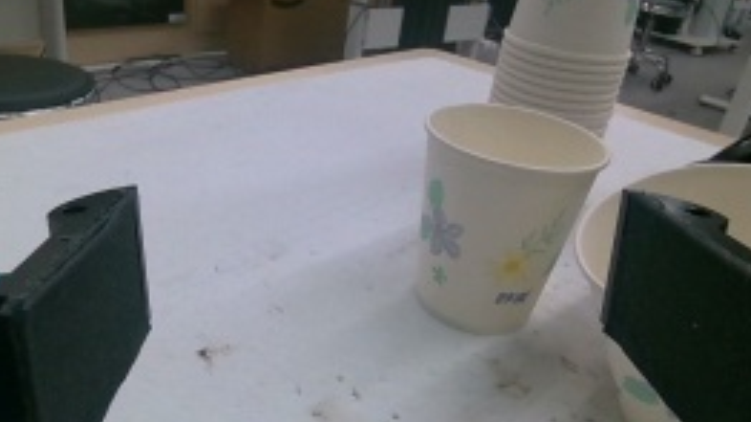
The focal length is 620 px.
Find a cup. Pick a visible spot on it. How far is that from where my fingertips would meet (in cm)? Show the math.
Where the fingertips would meet: pixel (374, 259), depth ~ 11.4 cm
Cup: pixel (534, 150), depth ~ 27.8 cm
Ahead = object depth - fingertip depth = 27.8 - 11.4 = 16.4 cm
Right of the fingertips ~ 8.6 cm
Down from the fingertips ~ -3.7 cm
Straight-line distance = sqrt(ahead**2 + right**2 + down**2) = sqrt(16.4**2 + 8.6**2 + (-3.7)**2) = 18.9 cm
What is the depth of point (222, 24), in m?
2.998
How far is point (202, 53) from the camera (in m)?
2.990
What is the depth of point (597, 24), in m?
0.328
